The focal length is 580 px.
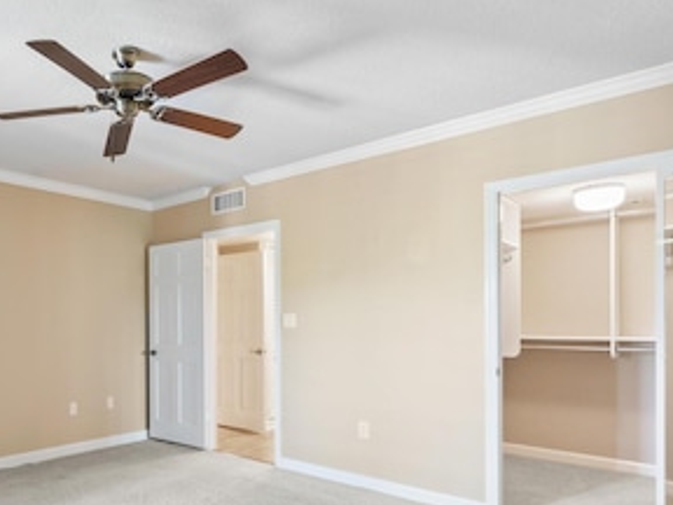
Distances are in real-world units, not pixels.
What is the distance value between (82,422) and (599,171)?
4313mm

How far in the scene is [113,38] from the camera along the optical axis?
254cm

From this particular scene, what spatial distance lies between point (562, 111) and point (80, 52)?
274 centimetres

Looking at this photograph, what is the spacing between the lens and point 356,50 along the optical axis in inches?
117

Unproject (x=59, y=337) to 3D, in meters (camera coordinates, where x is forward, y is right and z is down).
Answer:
(4.75, -2.48, 0.75)

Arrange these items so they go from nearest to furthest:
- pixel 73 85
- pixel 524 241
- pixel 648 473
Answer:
pixel 73 85
pixel 648 473
pixel 524 241

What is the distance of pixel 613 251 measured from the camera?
18.7ft

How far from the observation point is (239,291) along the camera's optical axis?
6.81 metres

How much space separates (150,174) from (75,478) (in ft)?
8.47

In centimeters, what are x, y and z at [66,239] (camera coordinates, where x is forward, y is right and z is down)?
(493, -245, -14)

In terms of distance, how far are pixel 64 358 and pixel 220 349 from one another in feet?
7.79

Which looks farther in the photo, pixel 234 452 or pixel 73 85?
pixel 234 452

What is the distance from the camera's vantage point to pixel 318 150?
460 cm

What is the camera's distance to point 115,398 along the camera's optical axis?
524 centimetres

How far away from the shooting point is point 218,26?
2559 mm

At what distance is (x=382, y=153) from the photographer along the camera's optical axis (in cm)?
451

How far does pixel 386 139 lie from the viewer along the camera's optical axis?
443 cm

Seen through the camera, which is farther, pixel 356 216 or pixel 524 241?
pixel 524 241

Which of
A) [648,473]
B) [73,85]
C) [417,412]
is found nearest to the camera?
[73,85]

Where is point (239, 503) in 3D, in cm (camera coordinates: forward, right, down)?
(374, -65, 170)

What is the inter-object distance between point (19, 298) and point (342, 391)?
2774 mm

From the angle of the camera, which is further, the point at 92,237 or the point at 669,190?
the point at 92,237

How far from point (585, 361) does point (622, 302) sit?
1.86 ft
